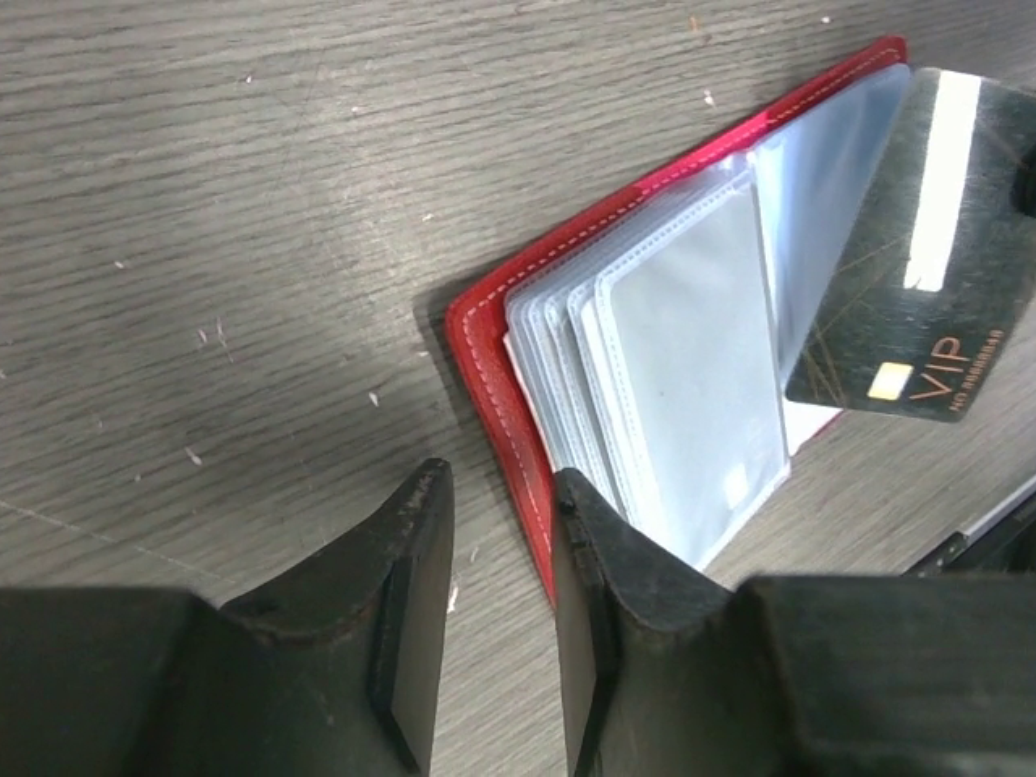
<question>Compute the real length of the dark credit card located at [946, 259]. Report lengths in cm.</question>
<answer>Best guess, 8.3 centimetres.</answer>
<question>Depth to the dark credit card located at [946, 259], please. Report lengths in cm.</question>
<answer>I'd estimate 17.1 centimetres.</answer>
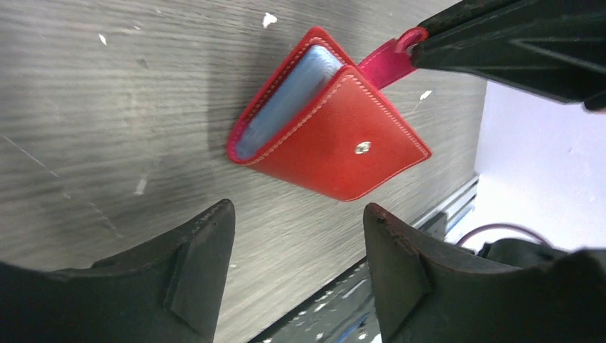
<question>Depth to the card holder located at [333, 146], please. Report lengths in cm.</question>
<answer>I'd estimate 15.6 centimetres.</answer>
